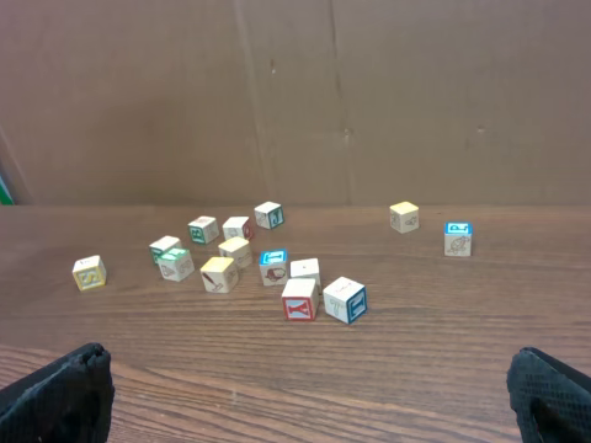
Distance from camera: which is greater, the Y-printed cube @ x=345, y=291 or the green-faced cube @ x=203, y=228? Answer in a sentence.
=> As for the Y-printed cube @ x=345, y=291 and the green-faced cube @ x=203, y=228, the farther away is the green-faced cube.
will need to grip the Y-printed cube @ x=345, y=291, how wide is it
Answer in a sentence.
=> The span of the Y-printed cube @ x=345, y=291 from edge to edge is 1.6 in.
